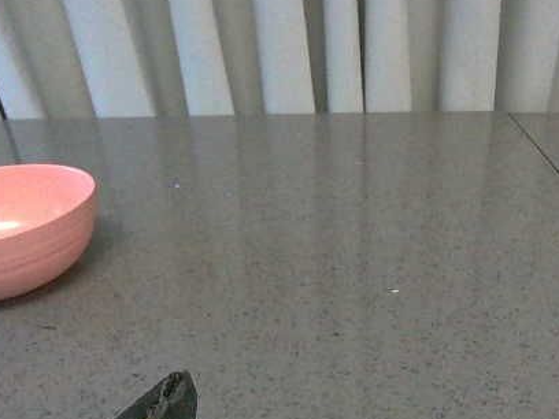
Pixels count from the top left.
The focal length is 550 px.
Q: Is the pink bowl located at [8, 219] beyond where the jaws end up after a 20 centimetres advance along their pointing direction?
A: Yes
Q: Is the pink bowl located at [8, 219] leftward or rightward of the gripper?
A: Looks like left.
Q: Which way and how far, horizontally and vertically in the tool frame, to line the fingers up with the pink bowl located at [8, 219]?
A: Move the gripper 26.5 centimetres to the left and 10.5 centimetres down.
